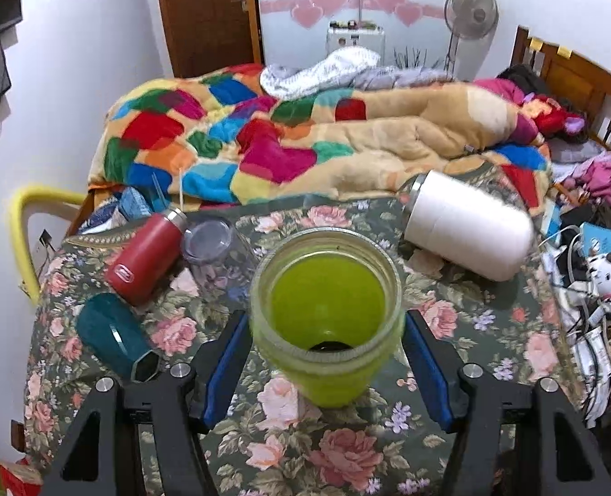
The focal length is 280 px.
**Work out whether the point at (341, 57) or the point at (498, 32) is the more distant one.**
The point at (498, 32)

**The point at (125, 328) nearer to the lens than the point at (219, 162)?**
Yes

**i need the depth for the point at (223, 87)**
80.4 cm

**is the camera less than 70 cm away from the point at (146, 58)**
No

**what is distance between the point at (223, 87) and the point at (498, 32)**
170.6 cm

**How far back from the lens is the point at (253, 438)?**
20.4 cm

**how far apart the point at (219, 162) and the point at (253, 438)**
56.9 cm

